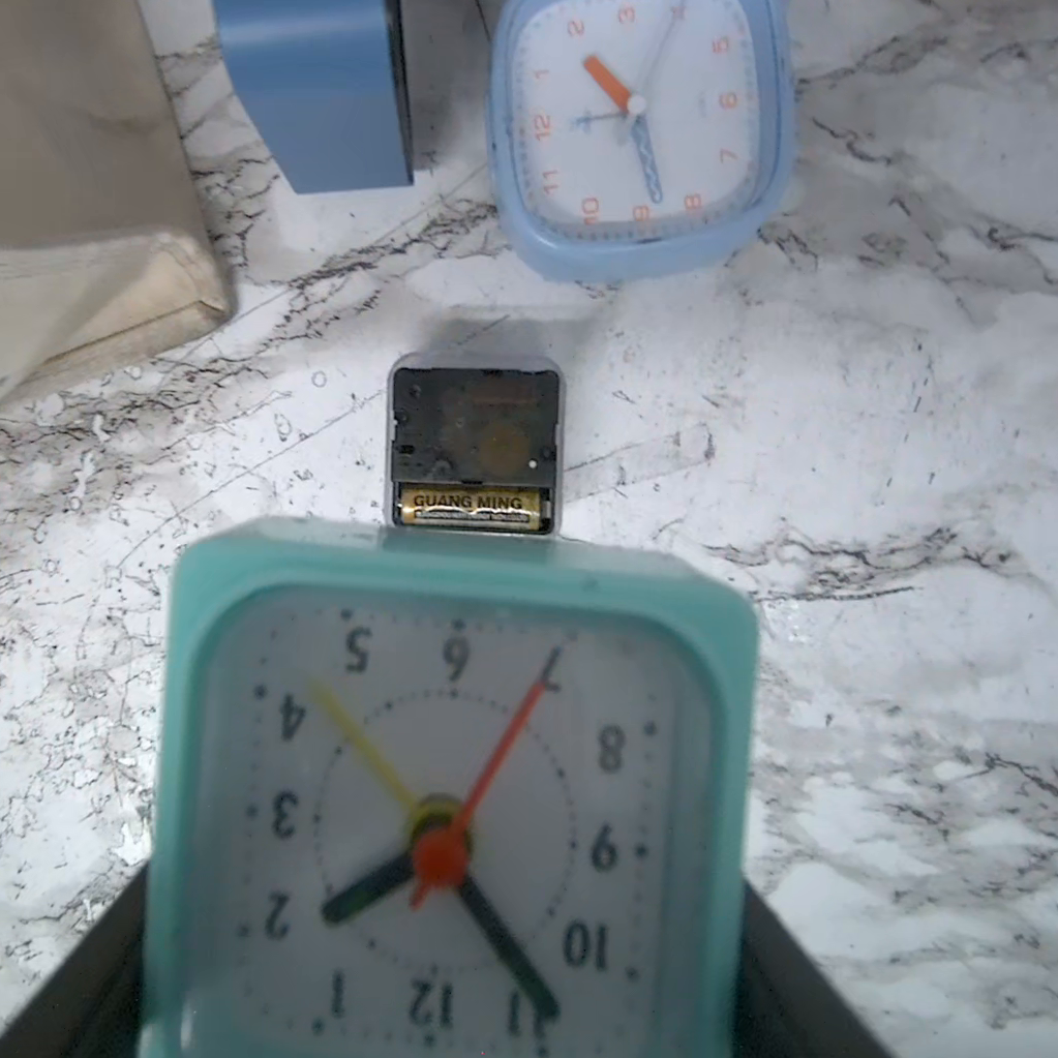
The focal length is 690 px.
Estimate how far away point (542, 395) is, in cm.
23.3
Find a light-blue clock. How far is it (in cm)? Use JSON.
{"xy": [635, 112], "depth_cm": 22.4}
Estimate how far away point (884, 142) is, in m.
0.245
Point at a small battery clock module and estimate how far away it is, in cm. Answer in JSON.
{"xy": [476, 448], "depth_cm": 23.6}
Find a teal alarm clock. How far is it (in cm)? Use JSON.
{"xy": [448, 785], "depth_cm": 7.4}
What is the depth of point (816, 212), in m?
0.247
